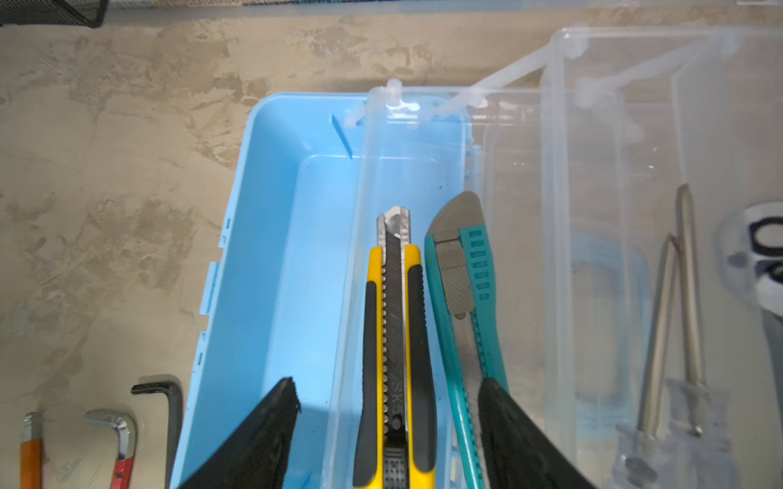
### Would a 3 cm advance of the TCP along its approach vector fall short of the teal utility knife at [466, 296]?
Yes.

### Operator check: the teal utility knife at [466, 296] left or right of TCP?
Right.

